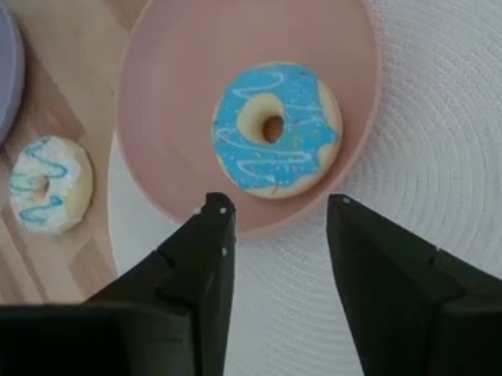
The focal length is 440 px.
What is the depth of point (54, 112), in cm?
40.6
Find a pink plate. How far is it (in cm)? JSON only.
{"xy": [257, 6], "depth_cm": 30.7}
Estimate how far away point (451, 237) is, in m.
0.23
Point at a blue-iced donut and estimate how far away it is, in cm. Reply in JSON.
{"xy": [275, 168], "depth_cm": 25.3}
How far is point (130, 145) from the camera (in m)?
0.32
